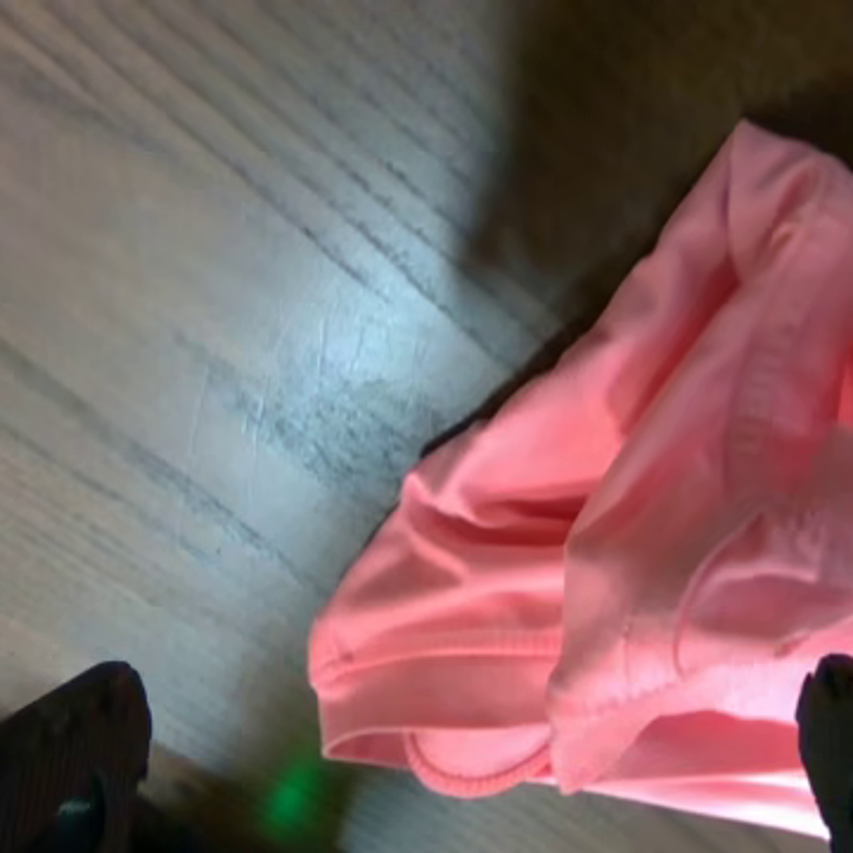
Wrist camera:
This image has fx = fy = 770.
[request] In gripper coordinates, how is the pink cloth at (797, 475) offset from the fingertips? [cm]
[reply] 5.3 cm to the right, 1.0 cm up, 3.9 cm forward.
